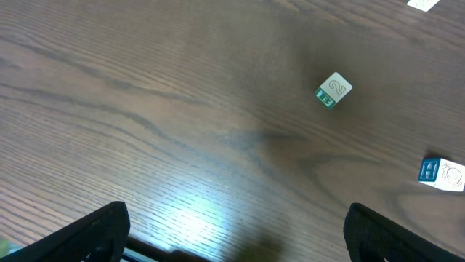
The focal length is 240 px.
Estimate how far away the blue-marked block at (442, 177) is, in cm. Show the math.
Physical span ≈ 3.6 cm
Endpoints: (439, 189), (447, 160)
Span in pixels = √((447 − 439)² + (189 − 160)²) = 30 px
Distance = focal length × physical span ÷ span in pixels = 240 × 3.6 ÷ 30 = 28.8 cm
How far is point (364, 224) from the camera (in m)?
0.08
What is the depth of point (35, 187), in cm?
32.7
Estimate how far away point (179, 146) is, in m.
0.33
